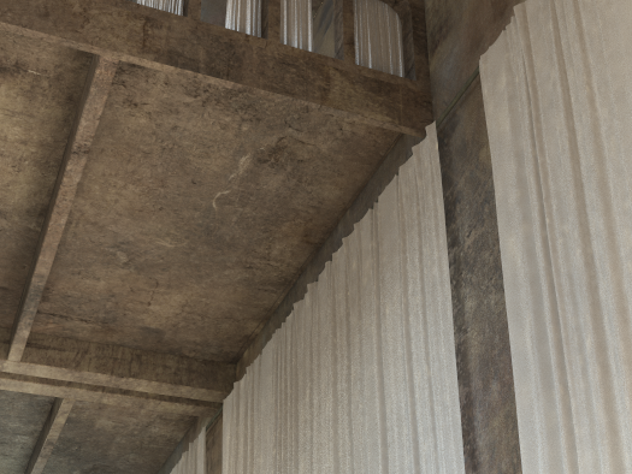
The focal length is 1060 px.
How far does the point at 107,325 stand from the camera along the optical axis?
651 inches

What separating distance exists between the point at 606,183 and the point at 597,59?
1120mm

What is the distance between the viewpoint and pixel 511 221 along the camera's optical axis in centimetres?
929

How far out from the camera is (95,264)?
15011 millimetres

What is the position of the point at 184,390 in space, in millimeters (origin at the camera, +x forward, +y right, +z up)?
(17265, -2141, -2514)

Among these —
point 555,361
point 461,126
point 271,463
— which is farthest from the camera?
point 271,463

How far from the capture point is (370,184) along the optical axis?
13.3m

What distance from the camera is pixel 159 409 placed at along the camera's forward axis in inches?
705

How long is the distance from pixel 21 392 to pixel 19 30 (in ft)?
31.7

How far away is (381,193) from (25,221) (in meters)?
4.76

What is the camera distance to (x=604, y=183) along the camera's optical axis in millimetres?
8006

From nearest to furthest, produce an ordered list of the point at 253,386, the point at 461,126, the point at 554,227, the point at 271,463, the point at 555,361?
the point at 555,361, the point at 554,227, the point at 461,126, the point at 271,463, the point at 253,386

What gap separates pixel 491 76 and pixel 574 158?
1.99 m

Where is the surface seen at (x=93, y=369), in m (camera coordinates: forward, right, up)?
(16.73, -3.50, -2.10)

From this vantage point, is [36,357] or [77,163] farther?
[36,357]

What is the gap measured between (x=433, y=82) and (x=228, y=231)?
12.5 ft

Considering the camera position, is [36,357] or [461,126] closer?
[461,126]

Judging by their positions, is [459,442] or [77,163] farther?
[77,163]

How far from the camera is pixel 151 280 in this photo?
15.4 metres

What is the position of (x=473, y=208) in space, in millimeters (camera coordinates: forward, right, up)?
(10412, 1555, 275)

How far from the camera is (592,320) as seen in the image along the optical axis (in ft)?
25.3

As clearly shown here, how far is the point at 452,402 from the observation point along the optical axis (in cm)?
967

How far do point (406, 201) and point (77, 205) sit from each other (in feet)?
15.0
